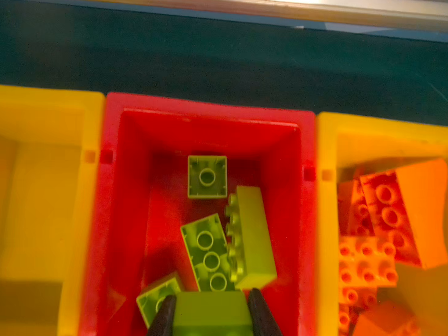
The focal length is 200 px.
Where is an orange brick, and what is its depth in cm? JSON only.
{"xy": [366, 254], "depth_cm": 14.5}
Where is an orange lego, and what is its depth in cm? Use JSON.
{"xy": [387, 329], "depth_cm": 14.7}
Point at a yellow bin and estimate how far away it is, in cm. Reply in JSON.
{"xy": [8, 143], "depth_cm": 17.2}
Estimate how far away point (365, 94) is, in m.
0.208
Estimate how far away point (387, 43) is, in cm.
21.5
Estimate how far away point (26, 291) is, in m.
0.172
